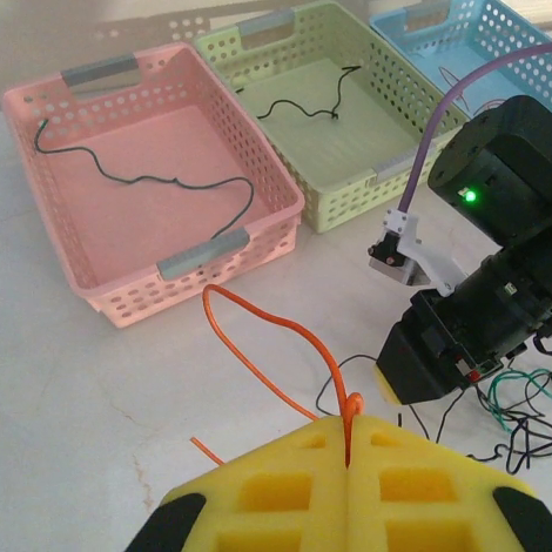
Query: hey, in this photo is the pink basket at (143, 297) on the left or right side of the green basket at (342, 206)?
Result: left
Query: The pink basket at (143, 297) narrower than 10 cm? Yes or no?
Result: no
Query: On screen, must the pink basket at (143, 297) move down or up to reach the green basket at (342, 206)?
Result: up
